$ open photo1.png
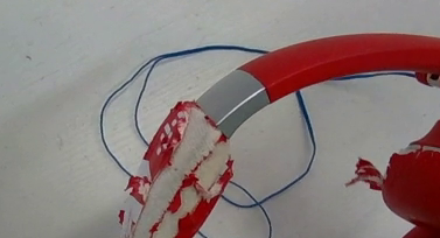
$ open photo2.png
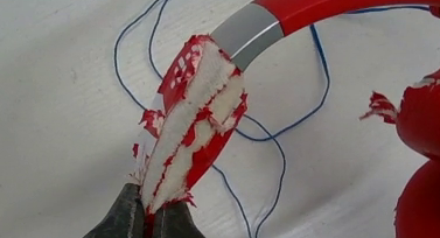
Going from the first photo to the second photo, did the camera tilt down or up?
down
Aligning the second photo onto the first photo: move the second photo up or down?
down
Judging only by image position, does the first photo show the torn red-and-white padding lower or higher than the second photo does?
lower
